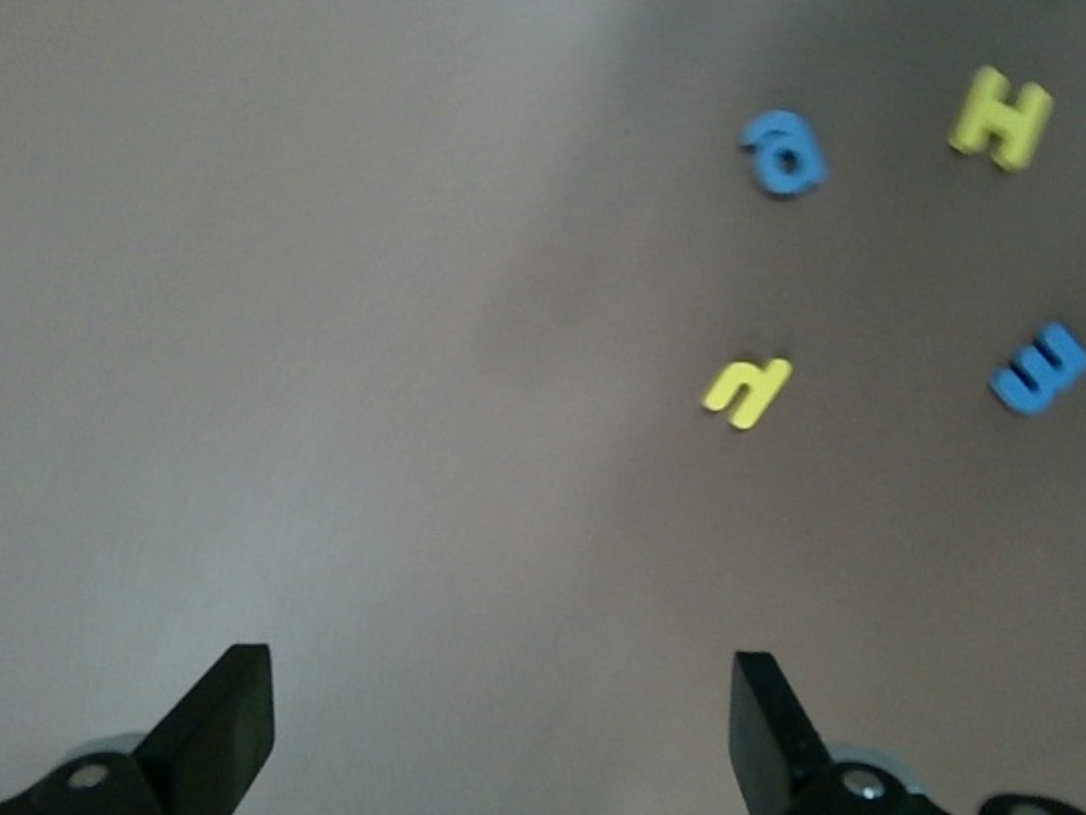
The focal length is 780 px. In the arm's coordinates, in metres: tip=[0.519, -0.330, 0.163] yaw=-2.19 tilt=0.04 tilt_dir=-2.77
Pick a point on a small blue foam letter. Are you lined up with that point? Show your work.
Small blue foam letter: pixel (785, 155)
Where the gripper would land: (516, 495)
Error right in the image ≈ 0.114 m
Error up in the image ≈ 0.140 m
Image right, in the arm's axes = (cos(yaw), sin(yaw)) = (cos(-2.19), sin(-2.19)) = (-0.580, -0.814)
Image up, in the arm's axes = (-sin(yaw), cos(yaw)) = (0.814, -0.580)
Move = error right · image right + error up · image up = 0.114 · (-0.580, -0.814) + 0.140 · (0.814, -0.580) = (0.048, -0.174) m
New position = tip + move = (0.519, -0.330) + (0.048, -0.174) = (0.567, -0.504) m
Distance to move = √(0.048² + (-0.174)²) = 0.180 m
Lined up (within 0.02 m)? 0.180 ≥ 0.02, so no
